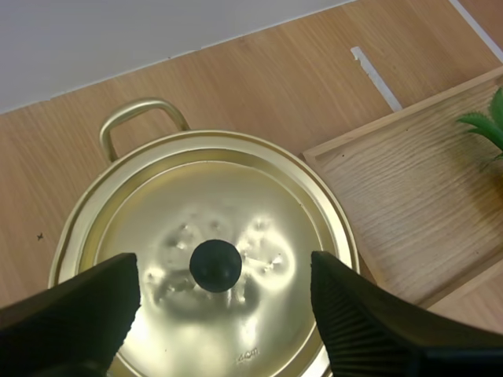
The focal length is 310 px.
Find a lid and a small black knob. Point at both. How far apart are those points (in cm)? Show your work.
Lid: pixel (225, 310), depth: about 16.4 cm
Small black knob: pixel (215, 265), depth: about 14.8 cm
Offset across the image: about 2.9 cm
Depth offset = 16.4 - 14.8 = 1.6 cm
Distance = sqrt(offset across the image^2 + depth offset^2) = sqrt(2.9^2 + 1.6^2) = 3.3 cm
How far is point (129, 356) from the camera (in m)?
0.158
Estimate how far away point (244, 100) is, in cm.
29.5
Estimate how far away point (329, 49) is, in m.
0.327
